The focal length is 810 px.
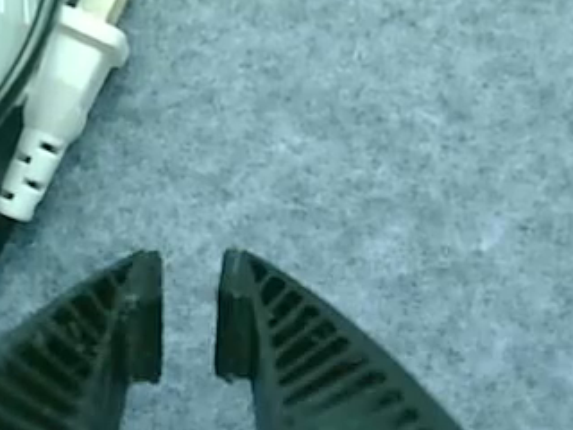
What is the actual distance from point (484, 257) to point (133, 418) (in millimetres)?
75

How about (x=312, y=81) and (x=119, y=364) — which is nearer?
(x=119, y=364)

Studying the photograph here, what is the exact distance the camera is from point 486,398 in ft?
0.536

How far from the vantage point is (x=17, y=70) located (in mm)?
133

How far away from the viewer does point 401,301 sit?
0.532 feet

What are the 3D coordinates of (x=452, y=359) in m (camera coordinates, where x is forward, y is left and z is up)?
(0.163, -0.032, -0.027)

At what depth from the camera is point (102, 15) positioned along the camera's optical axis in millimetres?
149

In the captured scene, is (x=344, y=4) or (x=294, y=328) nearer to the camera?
(x=294, y=328)

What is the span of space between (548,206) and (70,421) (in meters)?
0.108

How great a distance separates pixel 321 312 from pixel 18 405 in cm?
4.2

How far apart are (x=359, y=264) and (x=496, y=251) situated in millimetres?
27

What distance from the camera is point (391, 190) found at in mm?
163

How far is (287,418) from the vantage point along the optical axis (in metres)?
0.096

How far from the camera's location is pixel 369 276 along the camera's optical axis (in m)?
0.162

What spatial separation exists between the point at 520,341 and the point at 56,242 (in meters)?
0.092

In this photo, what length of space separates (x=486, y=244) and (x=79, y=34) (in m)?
0.089

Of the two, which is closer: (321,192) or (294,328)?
(294,328)

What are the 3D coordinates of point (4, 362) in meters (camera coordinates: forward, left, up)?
(0.100, 0.035, -0.018)

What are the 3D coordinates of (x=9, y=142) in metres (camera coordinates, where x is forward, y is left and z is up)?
(0.155, 0.054, 0.014)

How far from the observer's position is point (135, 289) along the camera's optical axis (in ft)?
0.386

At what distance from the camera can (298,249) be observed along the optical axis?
16.0cm
